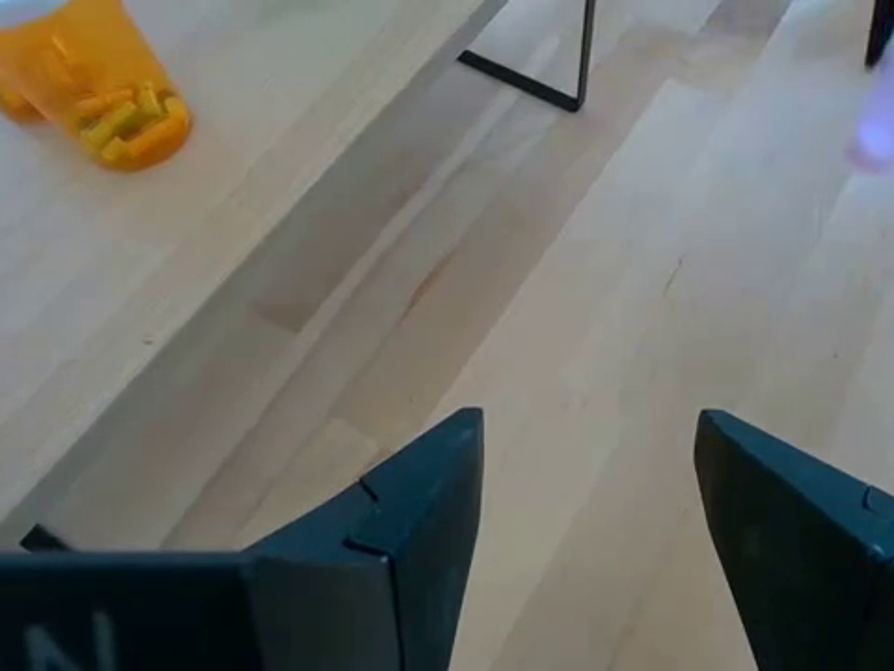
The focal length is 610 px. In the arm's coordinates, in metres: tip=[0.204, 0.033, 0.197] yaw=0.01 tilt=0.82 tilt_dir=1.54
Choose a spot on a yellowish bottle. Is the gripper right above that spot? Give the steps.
Yellowish bottle: at (67, 47)
Where the gripper would land: (537, 573)
Offset right in the image ≈ -0.149 m
Offset up in the image ≈ 0.124 m
Image right, in the arm's axes = (cos(yaw), sin(yaw)) = (cos(0.01), sin(0.01)) = (1.000, 0.010)
Image up, in the arm's axes = (-sin(yaw), cos(yaw)) = (-0.010, 1.000)
Move = offset right × image right + offset up × image up = -0.149 × (1.000, 0.010) + 0.124 × (-0.010, 1.000) = (-0.150, 0.123) m
New position = tip + move = (0.204, 0.033) + (-0.150, 0.123) = (0.054, 0.156) m
Length of the move = √((-0.150)² + 0.123²) = 0.194 m
Lined up (within 0.02 m)? 0.194 ≥ 0.02, so no
